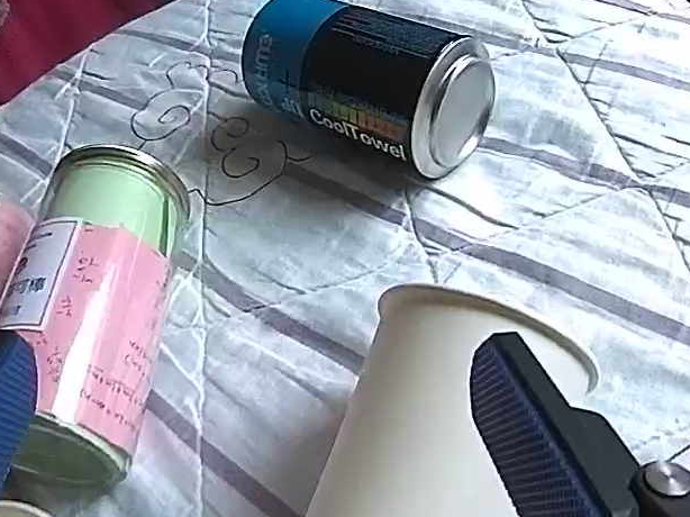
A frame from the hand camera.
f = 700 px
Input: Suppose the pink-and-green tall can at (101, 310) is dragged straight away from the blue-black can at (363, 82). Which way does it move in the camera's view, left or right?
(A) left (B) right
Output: A
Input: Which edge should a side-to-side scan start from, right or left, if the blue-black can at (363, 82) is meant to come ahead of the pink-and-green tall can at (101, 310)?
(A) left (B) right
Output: B
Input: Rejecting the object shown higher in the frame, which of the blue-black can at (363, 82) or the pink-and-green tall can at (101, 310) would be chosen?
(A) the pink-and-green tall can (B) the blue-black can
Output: A
